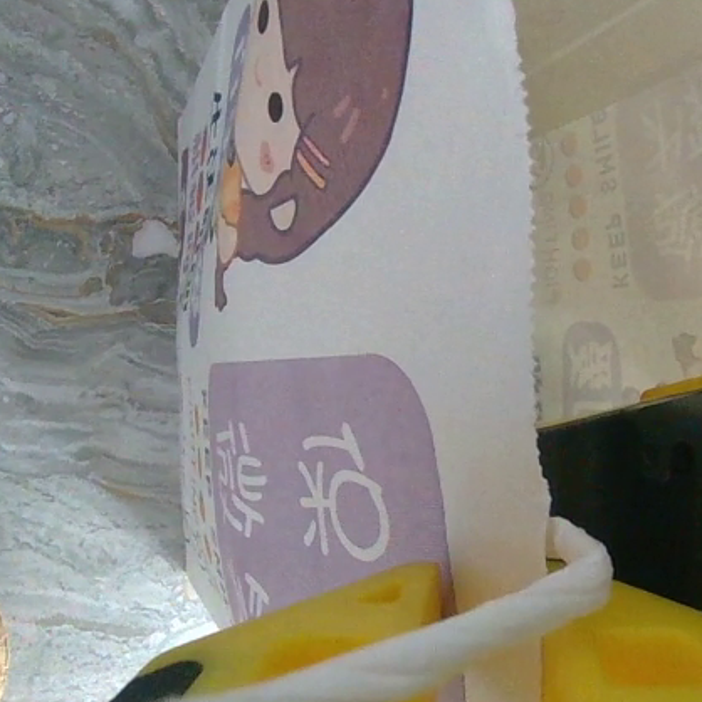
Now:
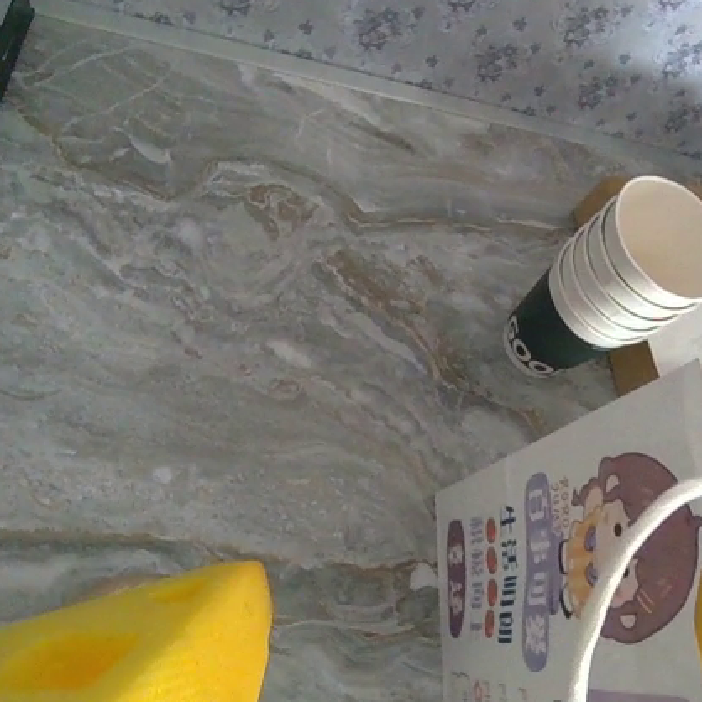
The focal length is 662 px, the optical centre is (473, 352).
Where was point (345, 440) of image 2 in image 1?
[5, 9]
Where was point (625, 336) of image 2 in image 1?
out of view
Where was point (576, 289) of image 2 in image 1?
out of view
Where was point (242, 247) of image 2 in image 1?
out of view
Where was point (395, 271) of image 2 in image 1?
out of view
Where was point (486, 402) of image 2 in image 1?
out of view
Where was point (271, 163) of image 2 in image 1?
out of view
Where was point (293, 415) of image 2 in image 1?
out of view
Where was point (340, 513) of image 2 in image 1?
out of view
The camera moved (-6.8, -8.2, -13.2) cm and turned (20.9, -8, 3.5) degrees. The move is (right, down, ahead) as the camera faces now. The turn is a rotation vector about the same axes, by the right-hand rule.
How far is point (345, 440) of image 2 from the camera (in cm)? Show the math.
Same point in image 1: (5, 9)
Lens distortion: too large to triangulate
Depth ≈ 45.6 cm
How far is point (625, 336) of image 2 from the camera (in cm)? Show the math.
Same point in image 1: out of view, so can't triangulate
Depth ≈ 45.0 cm
